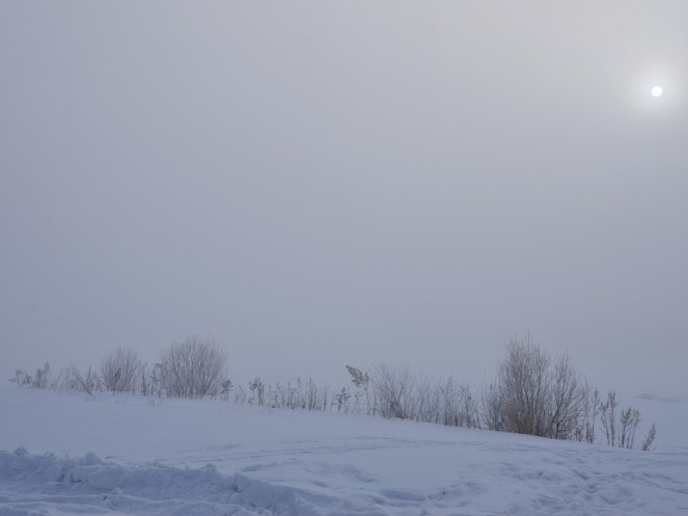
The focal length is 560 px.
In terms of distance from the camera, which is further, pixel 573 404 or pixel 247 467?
pixel 573 404

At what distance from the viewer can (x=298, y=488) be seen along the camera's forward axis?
6374 mm

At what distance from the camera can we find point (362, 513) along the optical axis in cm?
571

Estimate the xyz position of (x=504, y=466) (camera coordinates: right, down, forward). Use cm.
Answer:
(242, 314, 836)

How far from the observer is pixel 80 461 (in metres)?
7.36

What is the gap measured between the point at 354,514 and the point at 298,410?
400 inches

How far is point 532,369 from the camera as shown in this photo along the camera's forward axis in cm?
1670

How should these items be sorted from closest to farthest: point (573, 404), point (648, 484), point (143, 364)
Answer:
point (648, 484) < point (573, 404) < point (143, 364)

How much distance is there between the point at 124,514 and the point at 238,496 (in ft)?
3.86

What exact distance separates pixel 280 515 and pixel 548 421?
12329mm

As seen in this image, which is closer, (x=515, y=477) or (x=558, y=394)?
(x=515, y=477)

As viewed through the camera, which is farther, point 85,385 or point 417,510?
point 85,385

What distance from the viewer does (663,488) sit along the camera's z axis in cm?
743

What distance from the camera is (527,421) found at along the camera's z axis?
16.1 meters

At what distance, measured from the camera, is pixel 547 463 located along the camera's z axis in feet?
28.8

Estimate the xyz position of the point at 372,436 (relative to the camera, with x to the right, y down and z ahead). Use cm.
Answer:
(55, 348, 1088)

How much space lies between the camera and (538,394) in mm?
16413

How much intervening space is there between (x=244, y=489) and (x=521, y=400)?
12007 mm

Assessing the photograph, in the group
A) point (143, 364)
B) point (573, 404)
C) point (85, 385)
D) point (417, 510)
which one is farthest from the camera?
point (143, 364)

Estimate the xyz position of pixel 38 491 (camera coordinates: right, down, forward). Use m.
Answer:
(-3.53, 2.71, 6.57)

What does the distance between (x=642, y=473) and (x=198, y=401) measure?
11700 mm

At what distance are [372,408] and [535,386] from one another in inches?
217

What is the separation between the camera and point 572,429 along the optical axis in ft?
52.2
